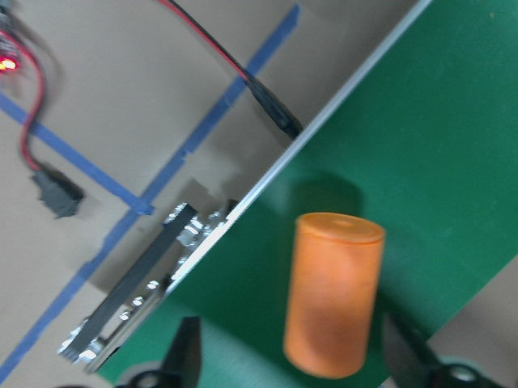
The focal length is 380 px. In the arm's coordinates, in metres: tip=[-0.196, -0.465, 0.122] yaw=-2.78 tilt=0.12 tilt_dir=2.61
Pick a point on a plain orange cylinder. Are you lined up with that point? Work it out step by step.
Plain orange cylinder: at (338, 246)
Where the gripper would land: (274, 268)
Gap right in the image ≈ 0.029 m
Gap up in the image ≈ 0.025 m
Image right, in the arm's axes = (cos(yaw), sin(yaw)) = (cos(-2.78), sin(-2.78)) = (-0.935, -0.354)
Image up, in the arm's axes = (-sin(yaw), cos(yaw)) = (0.354, -0.935)
Move = gap right · image right + gap up · image up = 0.029 · (-0.935, -0.354) + 0.025 · (0.354, -0.935) = (-0.018, -0.034) m
Target = tip + move = (-0.196, -0.465) + (-0.018, -0.034) = (-0.214, -0.499) m
Length of the move = √((-0.018)² + (-0.034)²) = 0.038 m
Lined up (within 0.02 m)? 0.038 ≥ 0.02, so no
